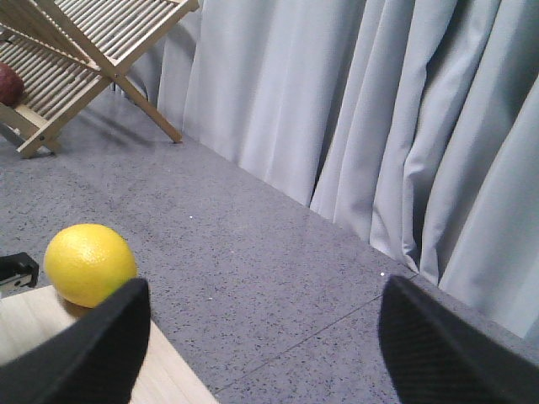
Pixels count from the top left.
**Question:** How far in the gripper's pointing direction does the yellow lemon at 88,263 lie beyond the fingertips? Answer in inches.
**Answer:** Roughly 7.5 inches.

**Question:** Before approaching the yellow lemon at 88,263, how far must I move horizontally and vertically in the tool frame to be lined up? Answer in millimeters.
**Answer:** Aligning the claw with the yellow lemon at 88,263 in gripper coordinates takes 143 millimeters left and 96 millimeters down.

